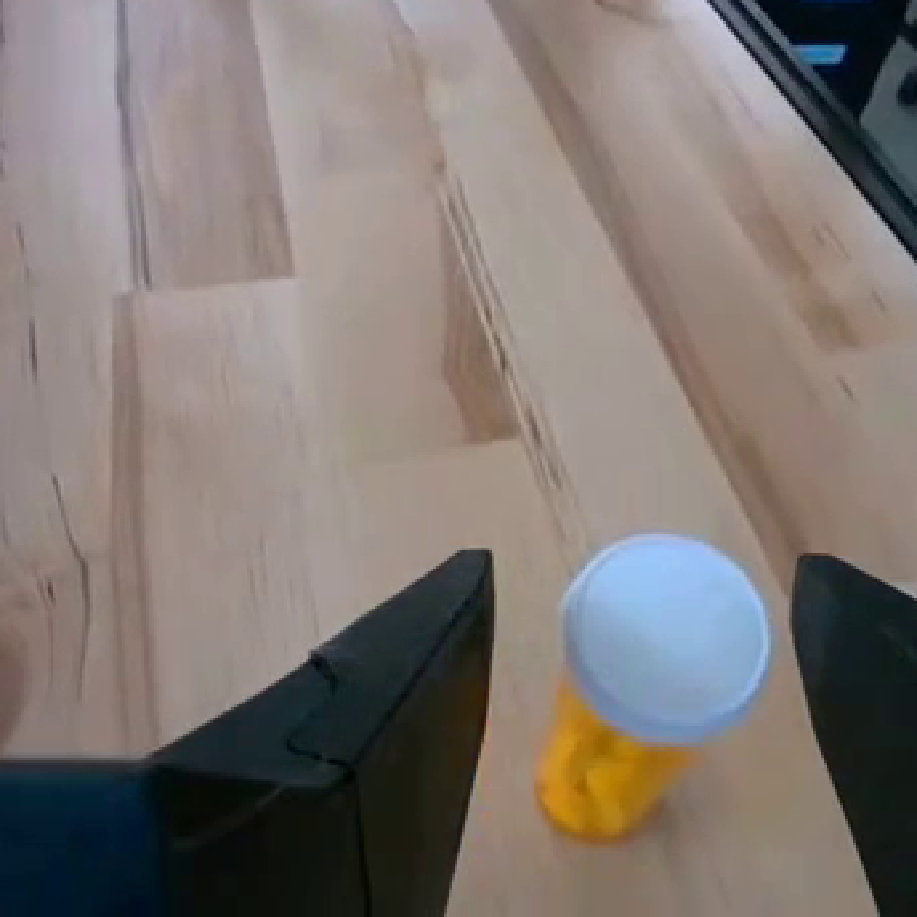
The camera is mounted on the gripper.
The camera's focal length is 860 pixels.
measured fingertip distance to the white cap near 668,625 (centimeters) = 0.5
